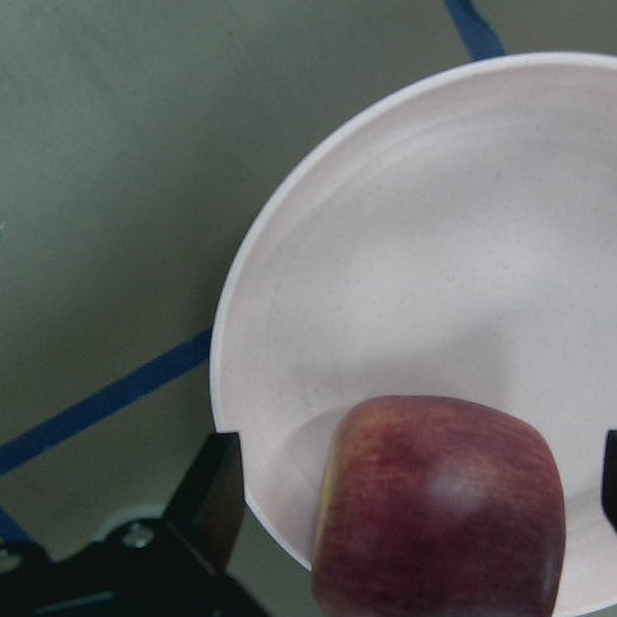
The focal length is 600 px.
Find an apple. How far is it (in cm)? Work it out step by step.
Position in the image: (441, 521)
Endpoints: (319, 506), (563, 506)
Apparent span = 563 − 319 = 244 px
True span ≈ 6.6 cm
Depth = focal length × true span ÷ apparent span = 600 × 6.6 ÷ 244 = 16.2 cm
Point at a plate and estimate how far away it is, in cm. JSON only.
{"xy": [536, 237], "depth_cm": 19.6}
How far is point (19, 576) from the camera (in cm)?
9.0
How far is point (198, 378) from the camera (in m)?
0.21
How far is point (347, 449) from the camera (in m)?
0.16
